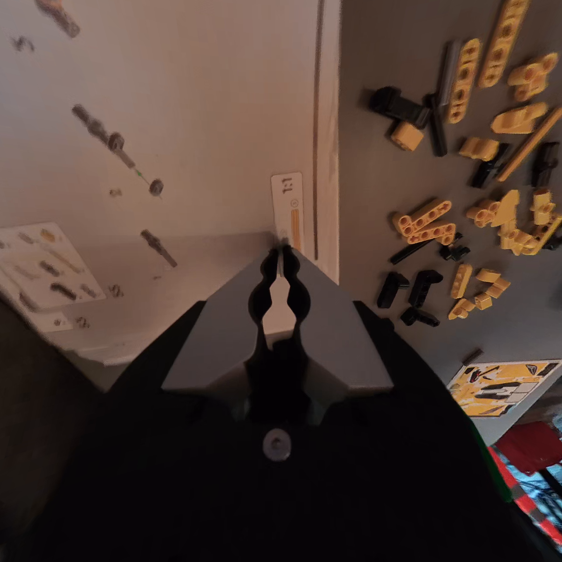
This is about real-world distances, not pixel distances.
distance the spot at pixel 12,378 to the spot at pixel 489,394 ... 18.1 inches
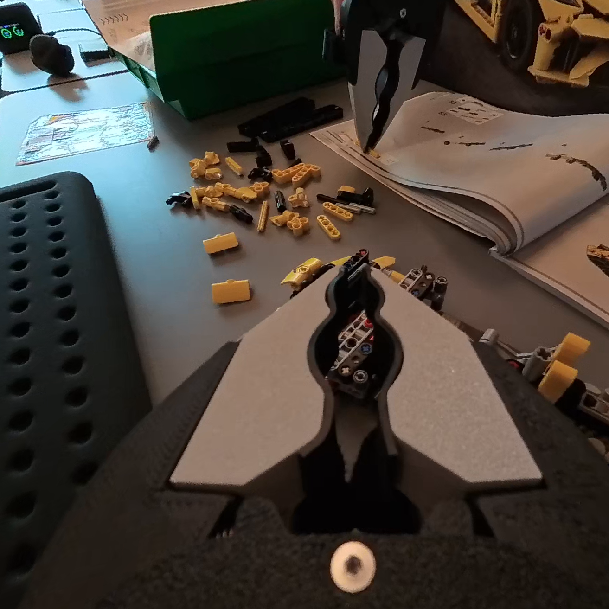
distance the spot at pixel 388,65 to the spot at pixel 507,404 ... 13.9 inches
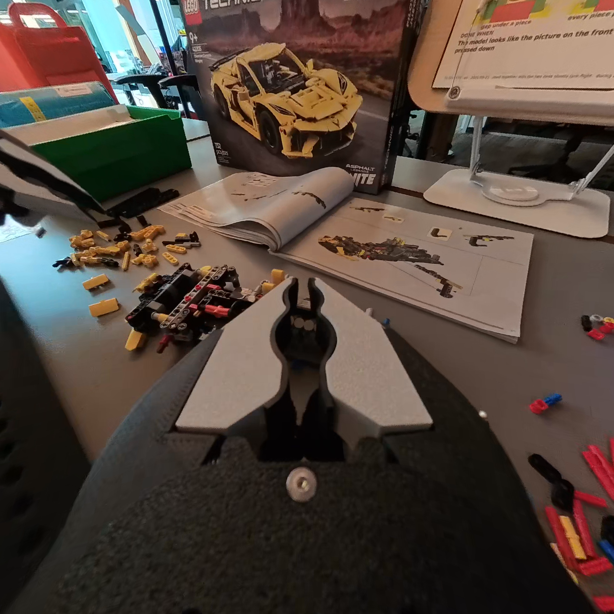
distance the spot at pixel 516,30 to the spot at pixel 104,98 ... 51.2 inches
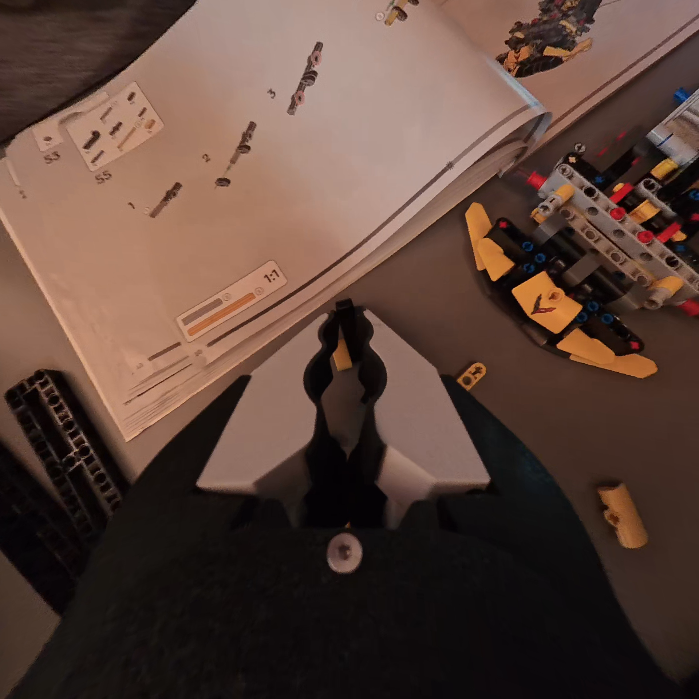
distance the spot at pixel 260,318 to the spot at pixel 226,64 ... 6.3 inches
